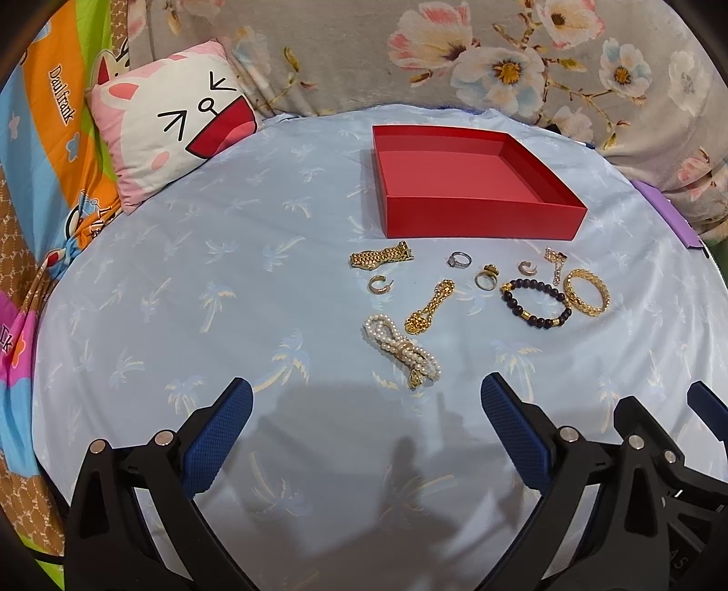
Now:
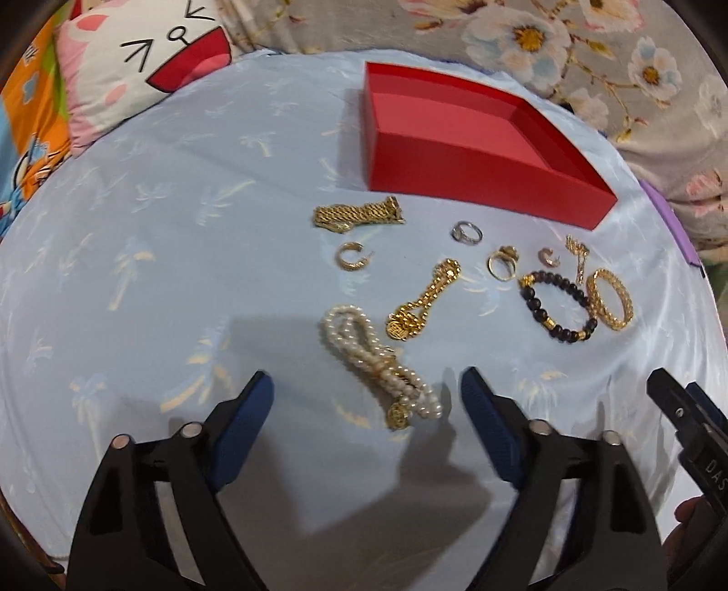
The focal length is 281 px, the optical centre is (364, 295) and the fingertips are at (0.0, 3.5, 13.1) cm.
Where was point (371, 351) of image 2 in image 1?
[395, 339]
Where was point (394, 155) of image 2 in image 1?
[402, 211]
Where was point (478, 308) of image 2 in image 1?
[467, 311]
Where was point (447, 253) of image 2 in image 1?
[444, 276]
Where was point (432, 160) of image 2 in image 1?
[428, 211]
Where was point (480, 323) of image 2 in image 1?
[470, 320]
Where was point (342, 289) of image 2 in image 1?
[374, 306]
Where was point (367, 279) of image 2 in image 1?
[390, 298]
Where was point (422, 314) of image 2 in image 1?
[428, 317]
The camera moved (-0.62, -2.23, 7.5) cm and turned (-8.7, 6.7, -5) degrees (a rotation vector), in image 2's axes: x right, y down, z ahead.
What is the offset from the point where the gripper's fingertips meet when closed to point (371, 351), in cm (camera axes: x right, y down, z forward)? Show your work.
Match in image 1: (395, 339)
Lens distortion: small
Corrected for the turn = (395, 339) rotated by (8.7, -6.7, 5) degrees = (360, 297)
Shift in y = 297 - 351 = -54 px
Pixels from centre = 297 - 295 = 2 px
Depth = (focal length × move down - pixels from centre × move ahead) / shift = (281 × (-2.23) - 2 × 7.5) / (-54) = (-626.63 - 15) / (-54) = -641.63 / (-54) = 11.9 cm
Right of the camera = (x - centre x) × depth / focal length = (371 - 364) × 11.9 / 281 = 0.3 cm
Down from the camera = (y - centre y) × depth / focal length = (351 - 295) × 11.9 / 281 = 2.4 cm
From the fingertips = (right, down, depth) - fingertips = (0.3, 2.4, 11.9) - (0.0, 3.5, 13.1) = (0.3, -1.1, -1.2) cm
Between the fingers? maybe
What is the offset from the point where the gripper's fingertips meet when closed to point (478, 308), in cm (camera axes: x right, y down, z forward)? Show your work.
Match in image 1: (467, 311)
Lens distortion: small
Corrected for the turn = (467, 311) rotated by (8.7, -6.7, 5) degrees = (431, 276)
Shift in x = 431 - 478 = -47 px
Pixels from centre = 431 - 364 = 67 px
Depth = (focal length × move right - pixels from centre × move ahead) / shift = (281 × (-0.62) - 67 × 7.5) / (-47) = (-174.22 - 502.5) / (-47) = -676.72 / (-47) = 14.4 cm
Right of the camera ≈ 6.2 cm
Down from the camera ≈ 0.7 cm
From the fingertips = (right, down, depth) - fingertips = (6.2, 0.7, 14.4) - (0.0, 3.5, 13.1) = (6.2, -2.8, 1.3) cm
Between the fingers? no
